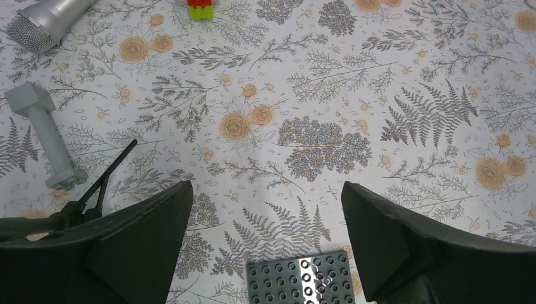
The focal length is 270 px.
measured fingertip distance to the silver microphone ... 38.4 cm
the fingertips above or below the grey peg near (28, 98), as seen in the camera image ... below
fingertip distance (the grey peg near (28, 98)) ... 35.3 cm
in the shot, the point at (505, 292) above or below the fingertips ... below
